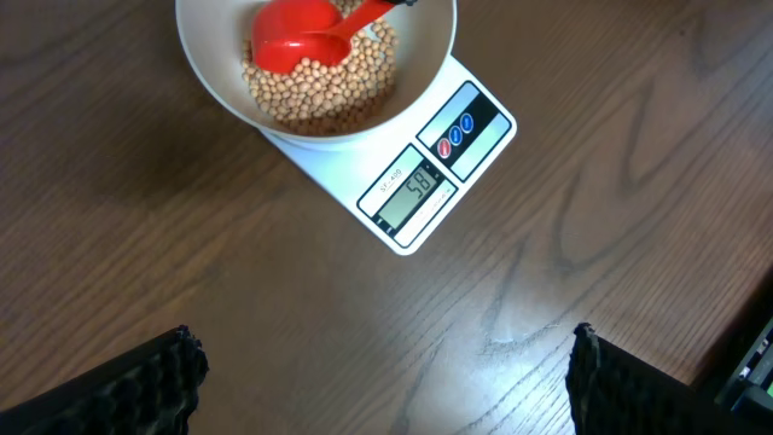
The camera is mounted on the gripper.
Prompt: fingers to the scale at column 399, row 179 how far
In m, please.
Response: 0.228

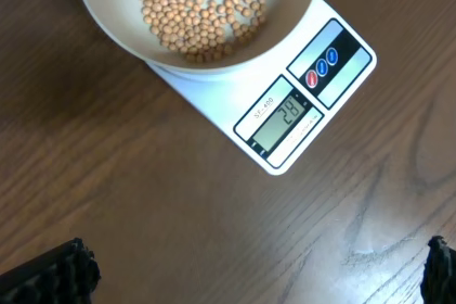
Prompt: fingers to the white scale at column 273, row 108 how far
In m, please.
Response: 0.230

